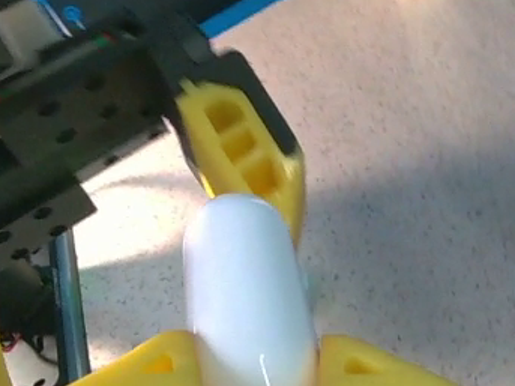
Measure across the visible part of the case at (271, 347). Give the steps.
Physical size ≈ 1.8 cm
Edges: (199, 359), (316, 340)
Apparent size = sqrt((316 - 199)^2 + (359 - 340)^2) = 119 px
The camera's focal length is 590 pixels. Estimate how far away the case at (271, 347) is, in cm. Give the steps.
Distance from the camera = focal length * physical size / apparent size = 590 * 1.8 / 119 = 8.9 cm
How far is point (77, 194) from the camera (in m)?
0.211
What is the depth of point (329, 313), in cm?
38.8
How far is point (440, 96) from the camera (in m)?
0.484
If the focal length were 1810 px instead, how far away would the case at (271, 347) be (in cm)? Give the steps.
Distance from the camera = focal length * physical size / apparent size = 1810 * 1.8 / 119 = 27.4 cm
